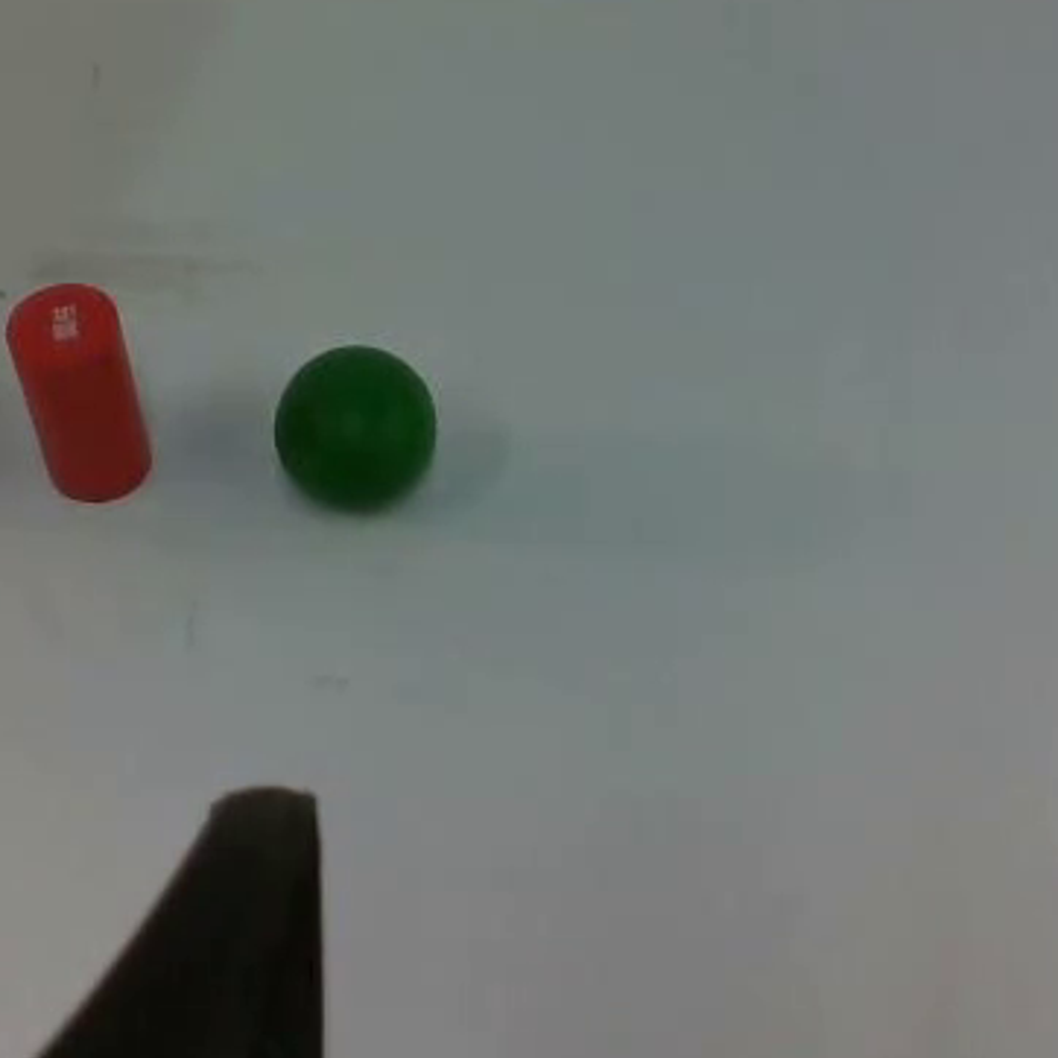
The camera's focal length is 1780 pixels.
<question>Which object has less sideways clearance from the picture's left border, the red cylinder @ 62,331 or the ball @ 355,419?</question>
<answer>the red cylinder</answer>
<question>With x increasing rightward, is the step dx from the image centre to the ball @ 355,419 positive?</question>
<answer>no</answer>
